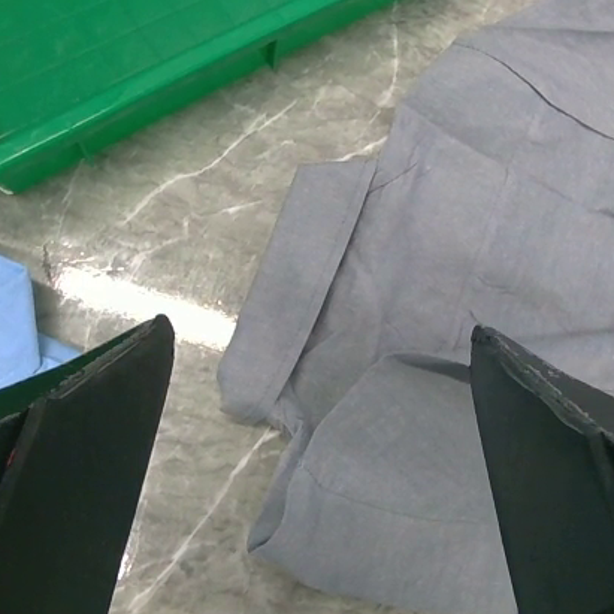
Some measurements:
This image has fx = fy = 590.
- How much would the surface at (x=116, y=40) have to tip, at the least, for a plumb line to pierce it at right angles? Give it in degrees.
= 0
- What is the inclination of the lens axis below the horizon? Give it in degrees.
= 77
